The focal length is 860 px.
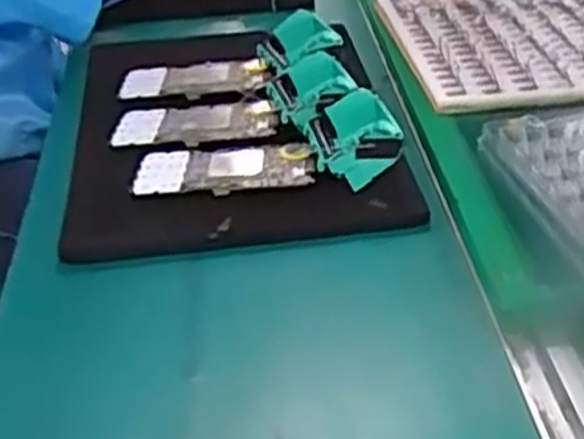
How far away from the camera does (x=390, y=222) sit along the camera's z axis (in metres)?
0.611

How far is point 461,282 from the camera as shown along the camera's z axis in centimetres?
59.5

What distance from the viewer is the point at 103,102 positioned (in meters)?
0.791

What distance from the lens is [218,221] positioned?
611 mm

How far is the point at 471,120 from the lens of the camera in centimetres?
70.1

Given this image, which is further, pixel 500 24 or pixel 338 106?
pixel 500 24

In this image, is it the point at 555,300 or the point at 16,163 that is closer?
the point at 555,300

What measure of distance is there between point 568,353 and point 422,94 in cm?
32.7

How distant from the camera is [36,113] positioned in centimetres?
102.1

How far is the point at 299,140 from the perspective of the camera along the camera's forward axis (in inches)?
27.10

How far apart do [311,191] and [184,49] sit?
13.91 inches

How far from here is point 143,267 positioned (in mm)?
600

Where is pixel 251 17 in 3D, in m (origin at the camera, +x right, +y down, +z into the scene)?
(-0.045, -0.229, 0.987)

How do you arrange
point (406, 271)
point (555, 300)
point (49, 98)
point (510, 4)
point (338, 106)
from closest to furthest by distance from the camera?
1. point (555, 300)
2. point (406, 271)
3. point (338, 106)
4. point (510, 4)
5. point (49, 98)

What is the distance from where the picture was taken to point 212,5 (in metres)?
1.061

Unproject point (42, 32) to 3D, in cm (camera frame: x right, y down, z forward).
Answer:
(-26.6, -20.0, 93.6)

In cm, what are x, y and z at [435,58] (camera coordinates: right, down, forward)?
(13.2, -14.8, 79.3)

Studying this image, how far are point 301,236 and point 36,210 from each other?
0.198 m

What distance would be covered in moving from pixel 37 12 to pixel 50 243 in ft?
1.313

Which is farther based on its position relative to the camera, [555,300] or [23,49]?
[23,49]

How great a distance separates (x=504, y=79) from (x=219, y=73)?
25.9cm

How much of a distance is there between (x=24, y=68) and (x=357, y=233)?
548mm

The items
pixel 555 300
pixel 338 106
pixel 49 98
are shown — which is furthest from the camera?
pixel 49 98
